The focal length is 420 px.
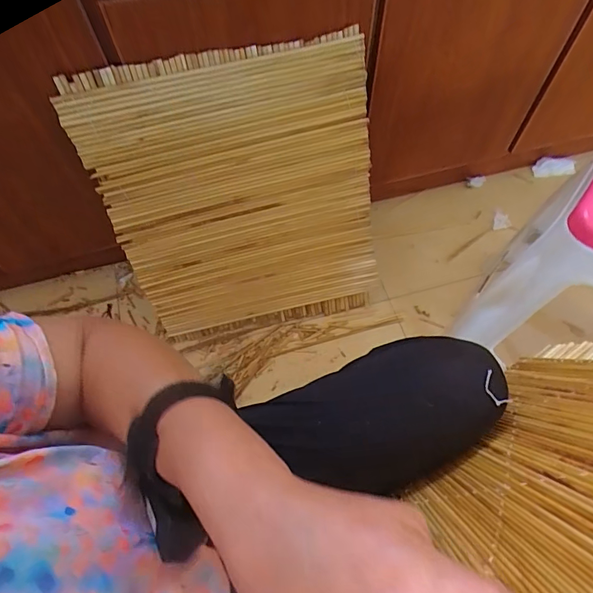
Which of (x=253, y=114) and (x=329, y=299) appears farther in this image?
(x=329, y=299)

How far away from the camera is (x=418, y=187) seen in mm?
944

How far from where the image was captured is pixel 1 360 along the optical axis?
0.256 metres

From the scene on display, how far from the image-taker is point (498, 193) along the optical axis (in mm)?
975

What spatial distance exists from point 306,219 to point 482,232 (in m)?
0.456

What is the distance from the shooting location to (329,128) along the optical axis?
64.4 cm

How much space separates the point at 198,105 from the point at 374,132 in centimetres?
34.2

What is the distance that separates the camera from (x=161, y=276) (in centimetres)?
74.3

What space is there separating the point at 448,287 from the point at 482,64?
411 mm

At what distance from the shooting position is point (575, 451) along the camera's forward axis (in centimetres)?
31.2

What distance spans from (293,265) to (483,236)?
459 millimetres

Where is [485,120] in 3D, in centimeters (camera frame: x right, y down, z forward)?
(36.8, -34.2, 81.3)

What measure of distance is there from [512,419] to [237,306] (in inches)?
20.78

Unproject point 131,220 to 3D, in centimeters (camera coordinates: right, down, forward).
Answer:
(-26.5, -12.3, 67.1)

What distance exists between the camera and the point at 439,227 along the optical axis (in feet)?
3.082

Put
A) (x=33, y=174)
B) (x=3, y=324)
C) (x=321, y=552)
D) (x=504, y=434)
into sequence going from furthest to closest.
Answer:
(x=33, y=174) > (x=504, y=434) > (x=3, y=324) > (x=321, y=552)

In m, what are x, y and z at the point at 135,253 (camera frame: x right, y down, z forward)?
(-0.274, -0.074, 0.708)

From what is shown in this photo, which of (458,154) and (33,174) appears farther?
(458,154)

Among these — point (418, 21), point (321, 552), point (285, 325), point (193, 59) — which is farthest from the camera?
point (285, 325)

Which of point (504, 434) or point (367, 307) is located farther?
point (367, 307)

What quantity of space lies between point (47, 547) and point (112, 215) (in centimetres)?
54.7

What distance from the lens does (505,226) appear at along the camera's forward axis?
3.077 ft

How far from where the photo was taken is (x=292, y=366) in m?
0.824
